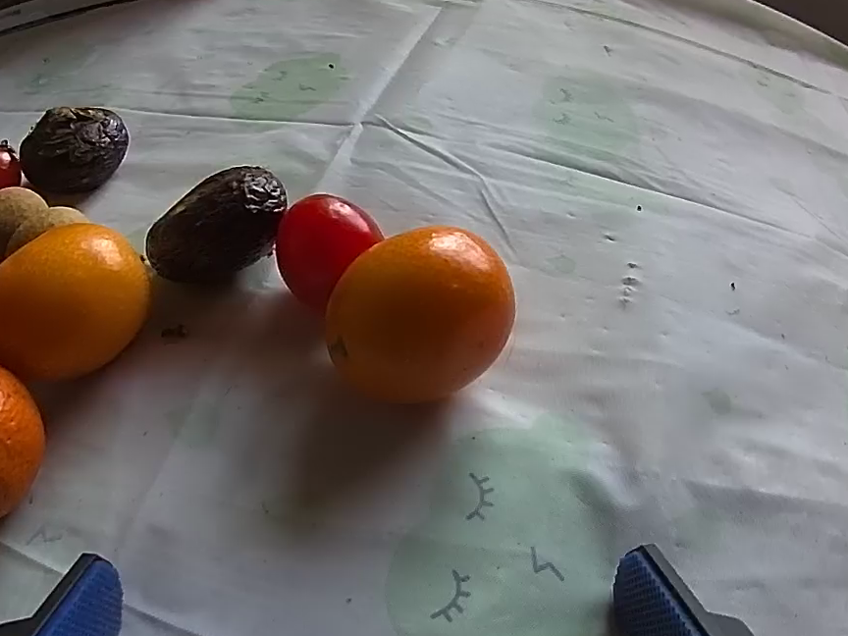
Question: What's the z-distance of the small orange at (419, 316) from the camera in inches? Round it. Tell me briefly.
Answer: 5 in.

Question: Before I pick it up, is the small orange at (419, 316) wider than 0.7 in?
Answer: yes

